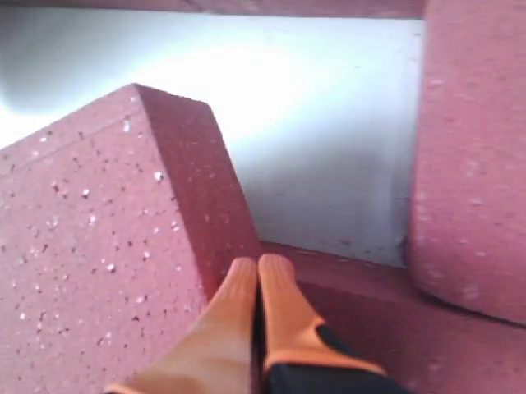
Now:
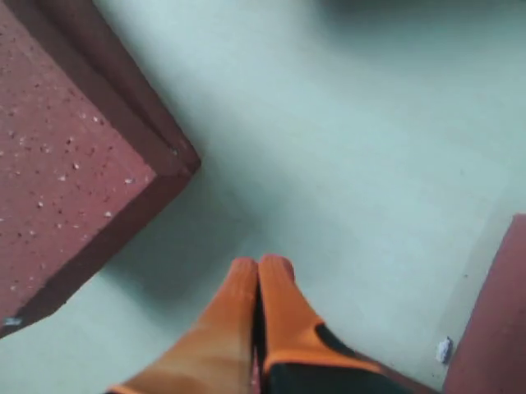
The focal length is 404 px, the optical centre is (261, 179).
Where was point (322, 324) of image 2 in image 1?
on the gripper
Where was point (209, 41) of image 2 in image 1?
out of view
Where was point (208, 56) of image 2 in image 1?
out of view
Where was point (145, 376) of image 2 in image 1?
on the gripper
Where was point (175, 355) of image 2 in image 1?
on the gripper
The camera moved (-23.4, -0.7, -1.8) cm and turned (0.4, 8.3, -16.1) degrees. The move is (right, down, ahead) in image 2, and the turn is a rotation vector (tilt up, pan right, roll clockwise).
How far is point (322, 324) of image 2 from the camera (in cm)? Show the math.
Same point in image 1: it moves with the camera, so can't triangulate
Depth by eye ≈ 8.2 cm
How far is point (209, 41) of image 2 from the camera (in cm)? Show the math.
Same point in image 1: out of view, so can't triangulate
Depth by eye ≈ 28.2 cm
